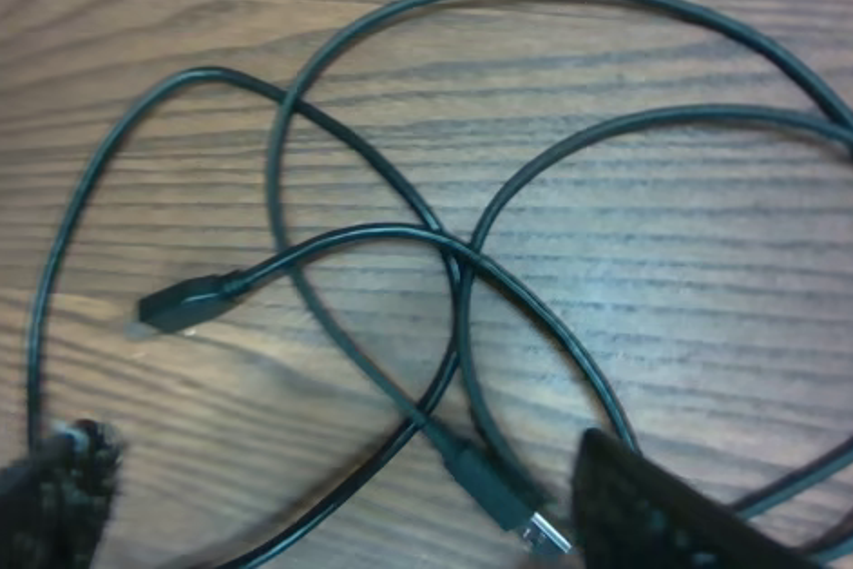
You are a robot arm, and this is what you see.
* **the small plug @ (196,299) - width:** 15 mm
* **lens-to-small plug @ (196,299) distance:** 188 mm
